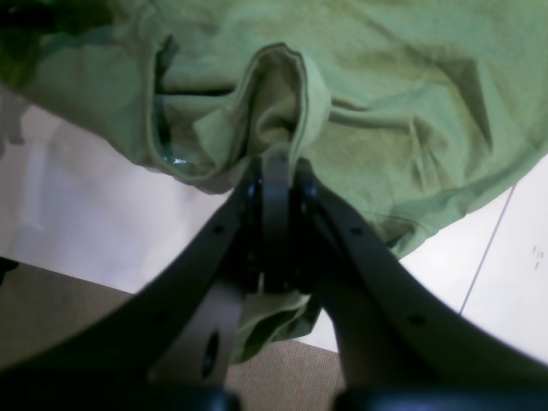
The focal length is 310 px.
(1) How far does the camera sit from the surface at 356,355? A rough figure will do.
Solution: 3 in
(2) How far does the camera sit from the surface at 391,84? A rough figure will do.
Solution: 8 in
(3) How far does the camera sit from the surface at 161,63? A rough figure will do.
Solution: 8 in
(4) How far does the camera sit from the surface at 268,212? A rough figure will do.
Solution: 4 in
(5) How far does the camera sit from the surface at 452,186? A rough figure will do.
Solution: 8 in
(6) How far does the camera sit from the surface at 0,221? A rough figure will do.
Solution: 10 in
